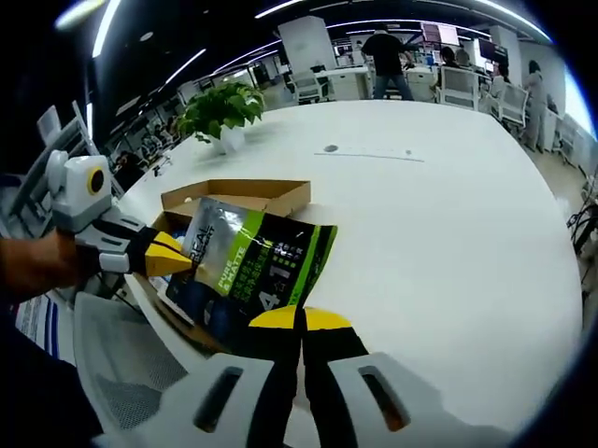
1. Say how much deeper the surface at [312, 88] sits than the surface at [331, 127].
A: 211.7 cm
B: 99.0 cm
A
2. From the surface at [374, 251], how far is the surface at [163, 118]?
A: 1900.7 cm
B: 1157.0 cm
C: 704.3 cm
C
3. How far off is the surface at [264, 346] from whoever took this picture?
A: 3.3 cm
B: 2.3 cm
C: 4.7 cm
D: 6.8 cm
D
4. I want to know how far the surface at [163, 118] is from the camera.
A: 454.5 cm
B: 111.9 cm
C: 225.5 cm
A
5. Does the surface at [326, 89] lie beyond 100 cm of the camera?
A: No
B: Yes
B
